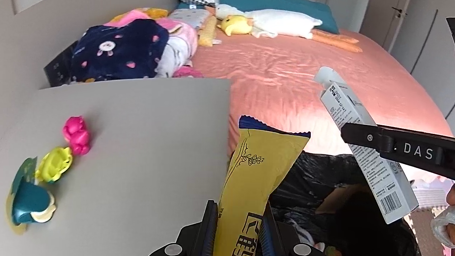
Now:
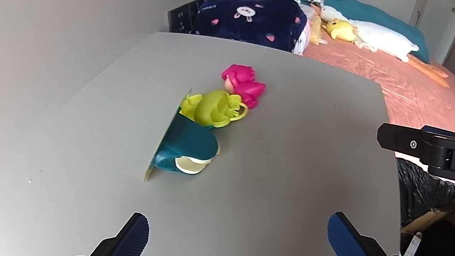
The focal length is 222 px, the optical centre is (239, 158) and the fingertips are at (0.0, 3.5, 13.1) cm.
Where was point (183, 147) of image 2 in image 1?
[27, 204]
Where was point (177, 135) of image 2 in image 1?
[22, 197]
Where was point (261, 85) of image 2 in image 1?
[85, 132]
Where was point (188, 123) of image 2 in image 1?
[26, 186]
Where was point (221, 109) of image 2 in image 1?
[57, 164]
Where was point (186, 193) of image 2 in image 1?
[48, 236]
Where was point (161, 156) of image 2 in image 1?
[18, 214]
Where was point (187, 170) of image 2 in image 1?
[41, 219]
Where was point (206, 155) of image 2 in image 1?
[42, 207]
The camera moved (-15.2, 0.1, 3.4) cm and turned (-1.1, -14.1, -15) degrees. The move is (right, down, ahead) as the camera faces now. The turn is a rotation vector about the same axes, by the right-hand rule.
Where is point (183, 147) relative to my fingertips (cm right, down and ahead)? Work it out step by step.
Same point in image 1: (27, 204)
Lens distortion: too large to triangulate
Depth by eye ≈ 17.3 cm
Right of the camera = (x − centre x) × depth ÷ focal length = (183 − 239) × 17.3 ÷ 222 = -4.4 cm
Down from the camera = (y − centre y) × depth ÷ focal length = (147 − 158) × 17.3 ÷ 222 = -0.9 cm
Offset = (right, down, depth) − fingertips = (-4.4, -0.9, 17.3) − (0.0, 3.5, 13.1) = (-4.4, -4.4, 4.2) cm
Between the fingers? no
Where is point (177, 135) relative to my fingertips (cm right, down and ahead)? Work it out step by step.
Same point in image 1: (22, 197)
Lens distortion: too large to triangulate
Depth by eye ≈ 17.3 cm
Right of the camera ≈ -5.0 cm
Down from the camera ≈ -1.9 cm
Offset = (right, down, depth) − fingertips = (-5.0, -1.9, 17.3) − (0.0, 3.5, 13.1) = (-5.0, -5.4, 4.2) cm
Between the fingers? no
